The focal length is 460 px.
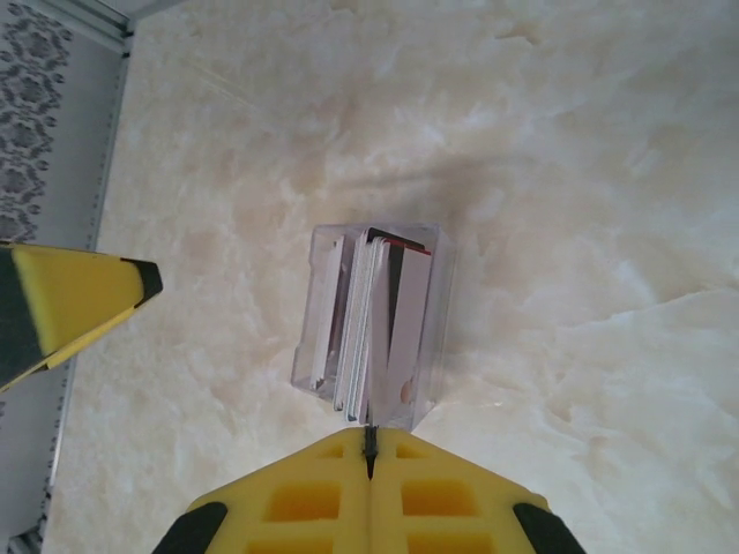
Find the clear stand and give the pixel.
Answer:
(433,312)

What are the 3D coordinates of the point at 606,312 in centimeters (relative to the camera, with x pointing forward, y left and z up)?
(22.9, -12.0, -1.5)

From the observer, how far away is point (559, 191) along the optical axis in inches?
9.79

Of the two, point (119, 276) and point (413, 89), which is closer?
point (119, 276)

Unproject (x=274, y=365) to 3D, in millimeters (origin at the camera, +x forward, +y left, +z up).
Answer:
(362, 76, -66)

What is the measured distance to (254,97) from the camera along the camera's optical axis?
0.413 meters

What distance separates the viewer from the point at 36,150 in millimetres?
593

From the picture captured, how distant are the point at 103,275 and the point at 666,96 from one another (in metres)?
0.266

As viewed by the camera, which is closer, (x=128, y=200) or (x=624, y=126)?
(x=624, y=126)

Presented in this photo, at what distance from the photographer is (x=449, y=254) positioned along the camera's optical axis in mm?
283

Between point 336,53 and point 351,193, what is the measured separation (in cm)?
11.9

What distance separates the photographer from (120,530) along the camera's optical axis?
467 mm

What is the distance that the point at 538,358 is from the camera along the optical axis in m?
0.245

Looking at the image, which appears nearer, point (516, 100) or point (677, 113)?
point (677, 113)

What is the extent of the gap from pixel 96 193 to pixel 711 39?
28.12 inches

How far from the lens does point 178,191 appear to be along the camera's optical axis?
472mm

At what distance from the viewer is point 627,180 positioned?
0.229 meters

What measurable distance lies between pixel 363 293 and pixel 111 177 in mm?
495
